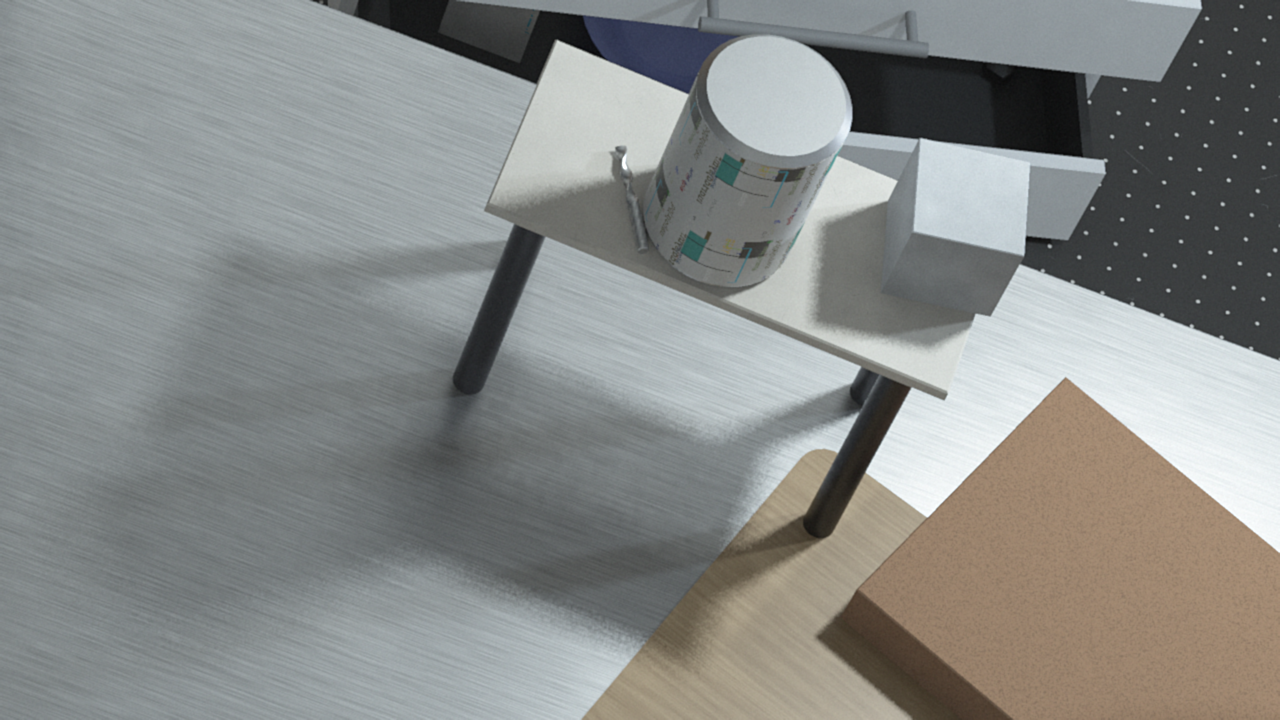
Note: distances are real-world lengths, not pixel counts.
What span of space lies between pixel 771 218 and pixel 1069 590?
0.944ft

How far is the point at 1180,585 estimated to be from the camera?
8.458ft

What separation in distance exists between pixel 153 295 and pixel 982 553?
42.8cm

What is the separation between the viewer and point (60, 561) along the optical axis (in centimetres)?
246.8

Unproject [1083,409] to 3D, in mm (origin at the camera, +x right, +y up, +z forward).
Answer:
(224, -25, 2620)

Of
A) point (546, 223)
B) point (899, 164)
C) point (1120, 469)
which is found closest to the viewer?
point (546, 223)

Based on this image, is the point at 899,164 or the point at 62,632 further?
the point at 899,164

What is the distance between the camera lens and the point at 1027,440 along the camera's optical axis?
260.2 centimetres

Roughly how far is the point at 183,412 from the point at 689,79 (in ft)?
4.538

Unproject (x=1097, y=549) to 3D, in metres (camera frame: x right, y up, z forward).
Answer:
(0.227, -0.094, 2.577)

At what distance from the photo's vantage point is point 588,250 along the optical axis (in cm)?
244.3

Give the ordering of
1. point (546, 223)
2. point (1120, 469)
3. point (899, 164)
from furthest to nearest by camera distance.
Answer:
point (899, 164), point (1120, 469), point (546, 223)

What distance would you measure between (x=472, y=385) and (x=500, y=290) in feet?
0.281

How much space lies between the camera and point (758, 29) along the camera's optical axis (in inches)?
140.81

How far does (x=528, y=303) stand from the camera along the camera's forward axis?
2.610m

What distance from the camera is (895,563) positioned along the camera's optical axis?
254.4 cm

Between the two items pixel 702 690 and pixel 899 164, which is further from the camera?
pixel 899 164

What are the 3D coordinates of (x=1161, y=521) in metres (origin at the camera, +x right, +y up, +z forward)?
(0.261, -0.081, 2.596)

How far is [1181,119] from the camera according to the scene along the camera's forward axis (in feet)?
13.081

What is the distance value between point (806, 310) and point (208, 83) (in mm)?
369

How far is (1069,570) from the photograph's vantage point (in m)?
2.567

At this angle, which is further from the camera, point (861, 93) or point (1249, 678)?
point (861, 93)

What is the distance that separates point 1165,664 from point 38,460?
56.0 centimetres
